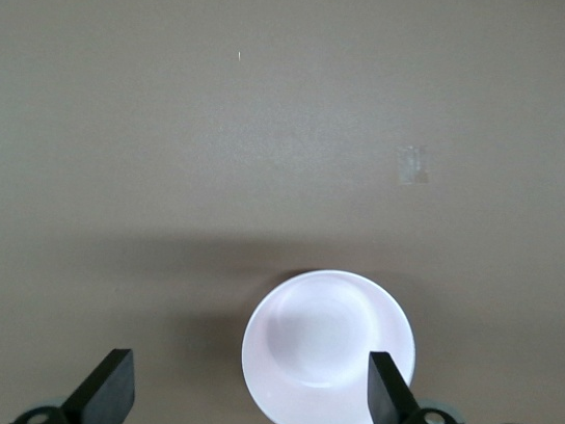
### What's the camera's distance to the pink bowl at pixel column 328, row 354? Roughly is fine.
320 mm.

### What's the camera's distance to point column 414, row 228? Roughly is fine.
318 mm.

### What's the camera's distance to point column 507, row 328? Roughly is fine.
325 mm.

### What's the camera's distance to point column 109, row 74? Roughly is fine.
302 mm.

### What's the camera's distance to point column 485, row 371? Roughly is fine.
327 mm.

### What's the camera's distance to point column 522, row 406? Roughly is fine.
330 mm.

